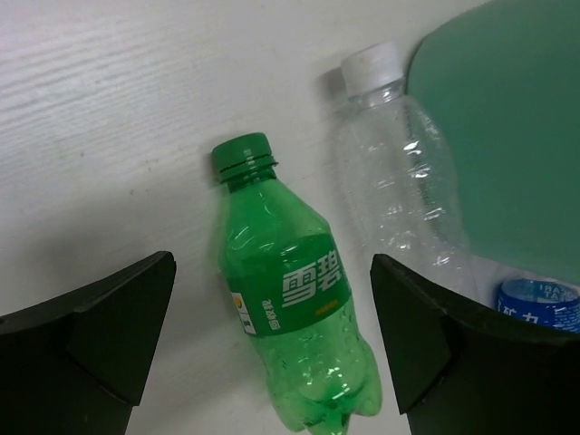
Q: If a cloth were dragged sideways across the view toward the left, which would be the final one it met, the green bottle at 281,265 or the labelled bottle at 400,180?
A: The green bottle.
Q: Told to pick the object farther right in the photo, which should the robot choose: the green bottle at 281,265 or the labelled bottle at 400,180?
A: The labelled bottle.
